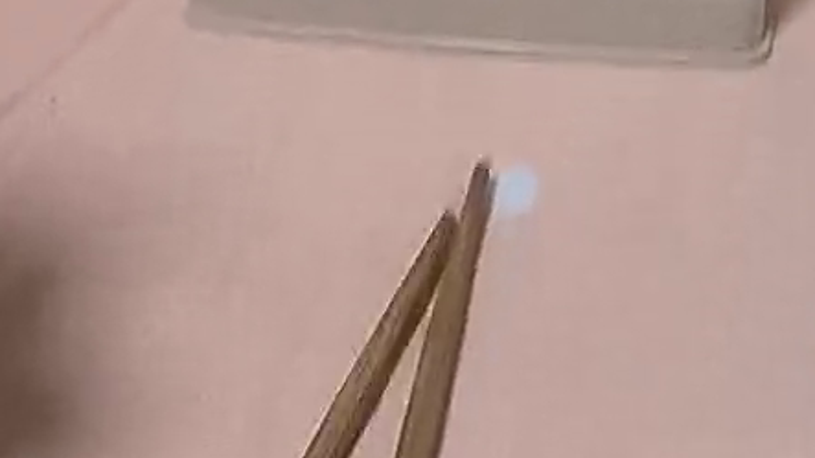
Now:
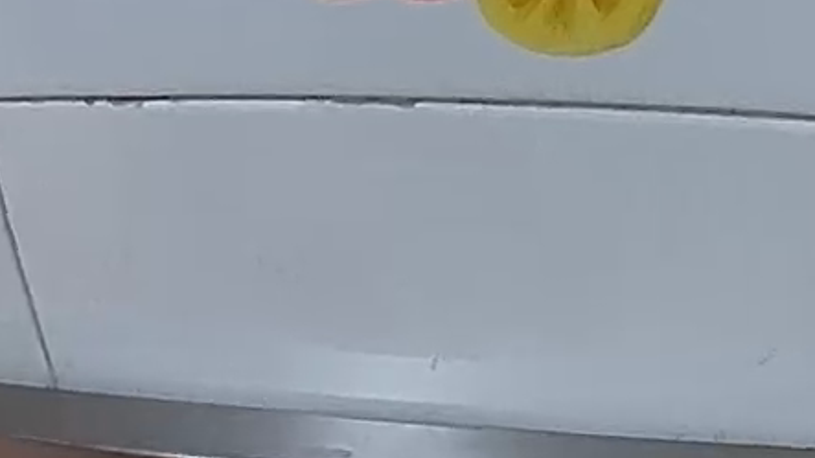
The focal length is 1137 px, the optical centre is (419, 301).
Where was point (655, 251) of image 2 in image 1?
out of view
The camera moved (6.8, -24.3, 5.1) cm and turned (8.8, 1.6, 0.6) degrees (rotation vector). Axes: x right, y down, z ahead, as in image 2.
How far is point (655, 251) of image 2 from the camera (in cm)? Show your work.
Same point in image 1: out of view, so can't triangulate
Depth ≈ 30.5 cm
